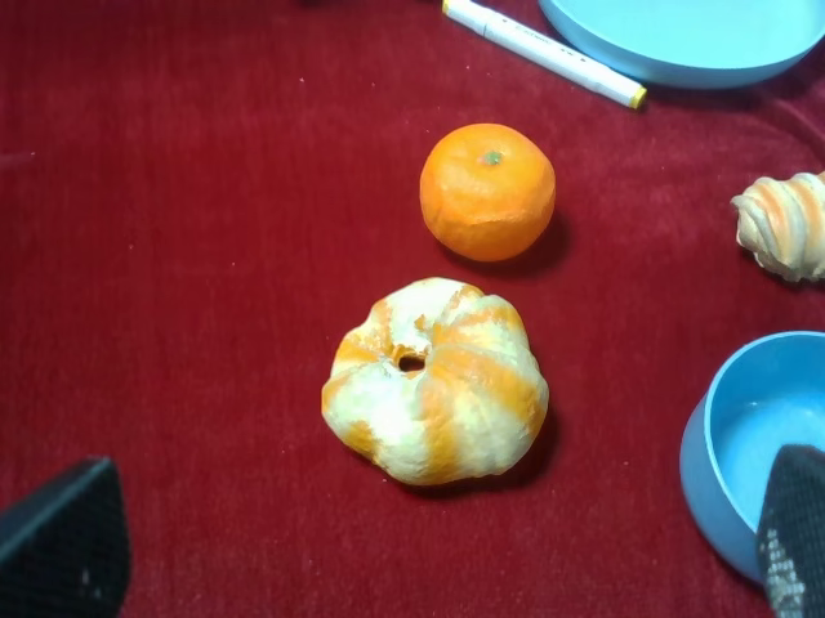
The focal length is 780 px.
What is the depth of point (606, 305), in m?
0.427
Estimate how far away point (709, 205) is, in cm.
46.8
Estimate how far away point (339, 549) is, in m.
0.353
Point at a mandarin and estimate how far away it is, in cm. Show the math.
Location: (489, 192)
Opposite edges: (487, 124), (487, 262)
Size in pixels = 262 - 124 = 138 px
Real size: about 7.4 cm
Depth = focal length * real size / size in pixels = 780 * 7.4 / 138 = 41.8 cm
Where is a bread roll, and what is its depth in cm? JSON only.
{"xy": [437, 381], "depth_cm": 34.8}
